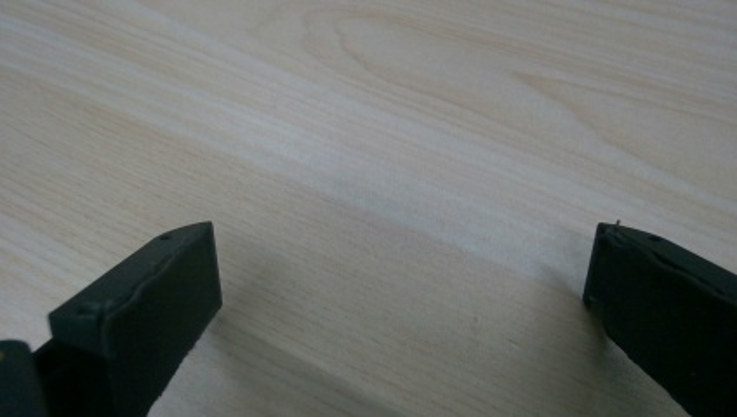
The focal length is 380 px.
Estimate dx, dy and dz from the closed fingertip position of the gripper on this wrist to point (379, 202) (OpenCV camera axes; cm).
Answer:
(-0.5, -0.8, 0.1)

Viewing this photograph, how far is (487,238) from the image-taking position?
0.352ft

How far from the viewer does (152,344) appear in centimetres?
6.2

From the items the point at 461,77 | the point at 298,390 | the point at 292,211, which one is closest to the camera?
the point at 298,390

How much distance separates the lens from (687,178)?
11.4 centimetres

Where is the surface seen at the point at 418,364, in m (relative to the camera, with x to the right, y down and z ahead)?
(0.012, 0.039, 0.093)

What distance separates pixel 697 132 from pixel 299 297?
13.5 cm

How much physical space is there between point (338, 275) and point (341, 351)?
20 mm

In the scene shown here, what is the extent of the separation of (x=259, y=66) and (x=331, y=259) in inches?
3.12

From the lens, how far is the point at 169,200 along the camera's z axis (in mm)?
115

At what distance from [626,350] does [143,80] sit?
0.165m

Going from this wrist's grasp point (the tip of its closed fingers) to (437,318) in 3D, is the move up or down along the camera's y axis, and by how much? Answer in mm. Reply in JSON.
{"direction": "down", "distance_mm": 22}

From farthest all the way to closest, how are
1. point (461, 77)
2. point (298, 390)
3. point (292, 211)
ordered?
point (461, 77), point (292, 211), point (298, 390)

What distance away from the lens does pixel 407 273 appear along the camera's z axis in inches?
4.07

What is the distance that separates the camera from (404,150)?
0.396ft

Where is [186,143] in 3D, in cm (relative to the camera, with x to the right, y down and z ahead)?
(-6.0, -2.1, 12.4)

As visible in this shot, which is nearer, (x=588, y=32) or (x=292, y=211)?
(x=292, y=211)

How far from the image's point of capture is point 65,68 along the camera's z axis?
140mm

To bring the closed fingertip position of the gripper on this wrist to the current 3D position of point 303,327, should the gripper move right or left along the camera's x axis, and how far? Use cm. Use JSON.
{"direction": "left", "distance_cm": 2.6}

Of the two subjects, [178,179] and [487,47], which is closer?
[178,179]

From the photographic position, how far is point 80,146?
124 millimetres

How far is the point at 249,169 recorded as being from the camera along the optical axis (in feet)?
0.391

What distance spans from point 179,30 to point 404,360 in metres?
0.146

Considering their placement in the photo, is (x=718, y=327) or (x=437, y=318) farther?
(x=437, y=318)

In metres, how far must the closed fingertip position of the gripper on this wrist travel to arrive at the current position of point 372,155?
0.026

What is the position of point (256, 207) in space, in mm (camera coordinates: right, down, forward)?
(-33, 0, 113)

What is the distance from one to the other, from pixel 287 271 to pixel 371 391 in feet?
0.124
